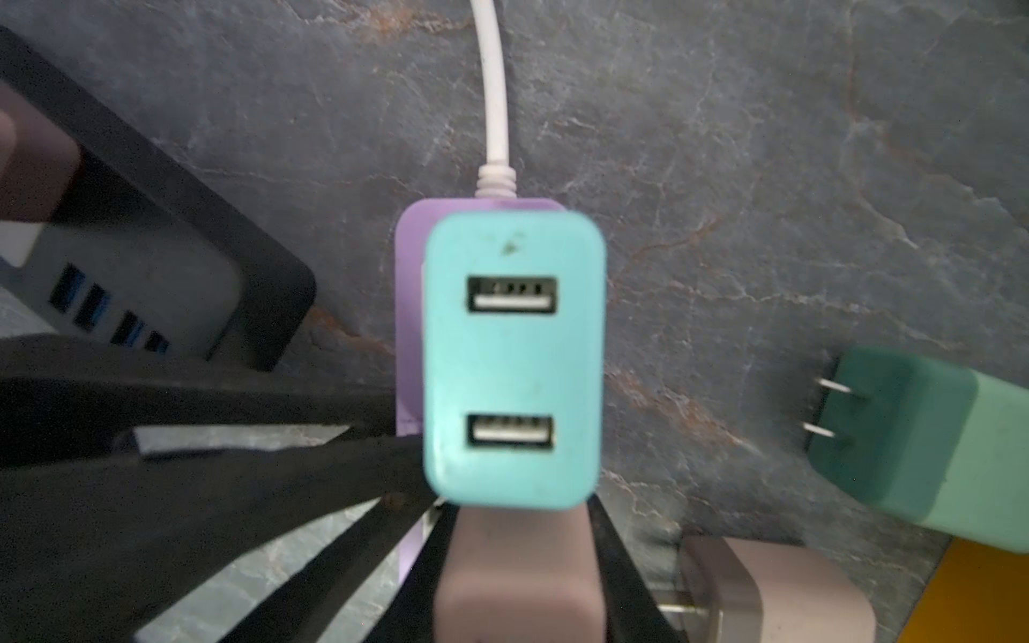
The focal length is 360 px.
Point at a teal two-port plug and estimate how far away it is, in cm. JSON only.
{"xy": [516, 269], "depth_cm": 4.9}
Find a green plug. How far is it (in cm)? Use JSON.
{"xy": [927, 425], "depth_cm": 9.3}
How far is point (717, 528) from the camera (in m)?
0.125
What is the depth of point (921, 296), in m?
0.116
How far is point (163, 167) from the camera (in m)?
0.121
